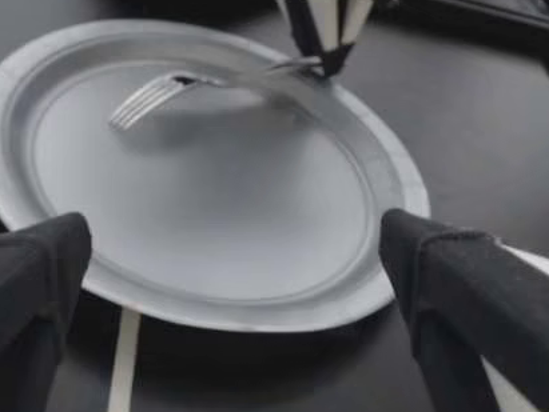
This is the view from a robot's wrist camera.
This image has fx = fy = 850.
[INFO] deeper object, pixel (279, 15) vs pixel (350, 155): Pixel (279, 15).
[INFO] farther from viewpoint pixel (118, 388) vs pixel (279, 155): Pixel (279, 155).
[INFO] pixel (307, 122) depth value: 0.53 metres.
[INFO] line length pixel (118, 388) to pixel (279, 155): 0.19 metres.
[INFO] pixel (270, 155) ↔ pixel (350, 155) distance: 0.05 metres.
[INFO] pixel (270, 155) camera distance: 0.50 metres.
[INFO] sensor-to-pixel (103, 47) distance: 0.50 metres.
